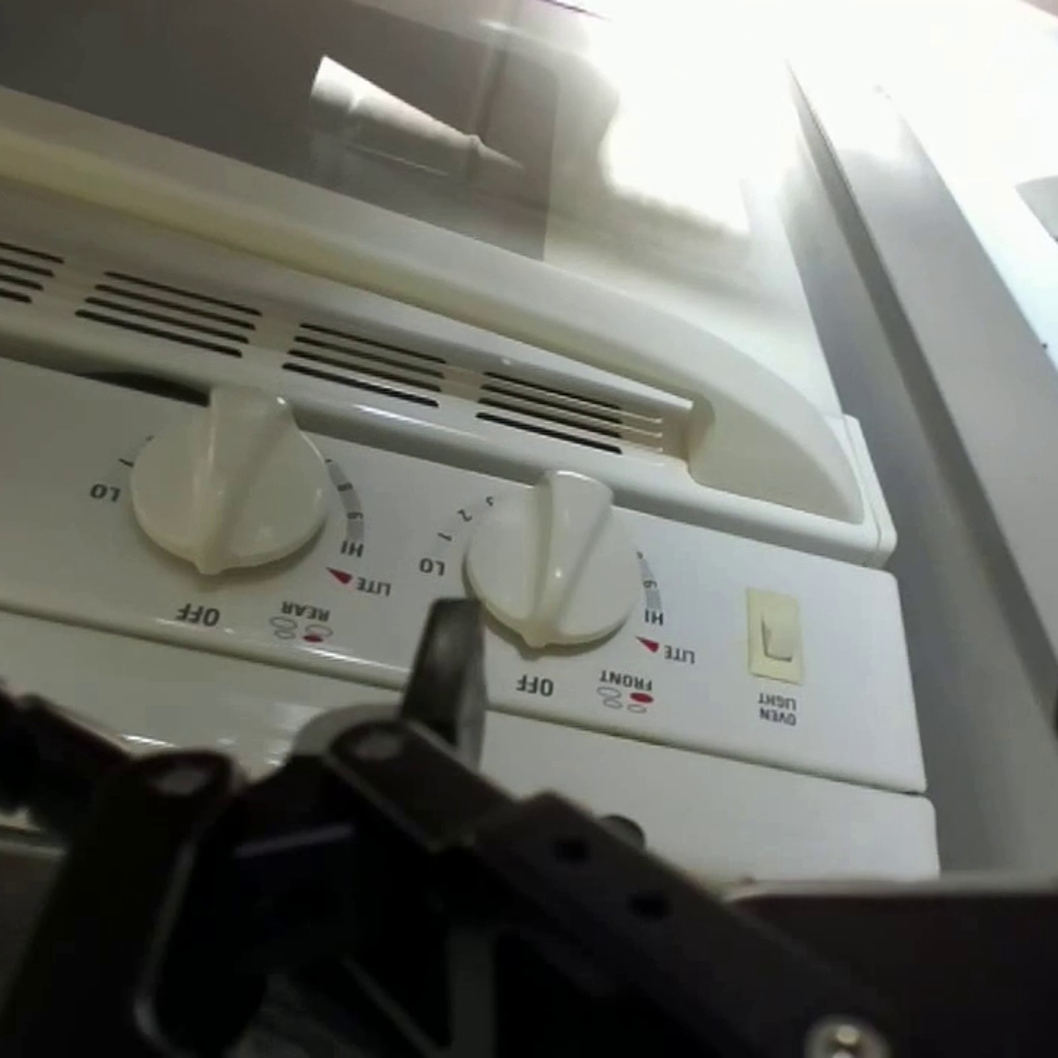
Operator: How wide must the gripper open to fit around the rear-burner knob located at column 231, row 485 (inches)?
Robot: 2.0 in.
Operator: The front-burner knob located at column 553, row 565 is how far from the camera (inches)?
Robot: 11.6 in.
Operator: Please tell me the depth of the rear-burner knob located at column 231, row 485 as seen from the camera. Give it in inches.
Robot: 10.9 in.
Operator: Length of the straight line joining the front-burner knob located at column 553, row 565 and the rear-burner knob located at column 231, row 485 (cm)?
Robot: 8.7 cm.
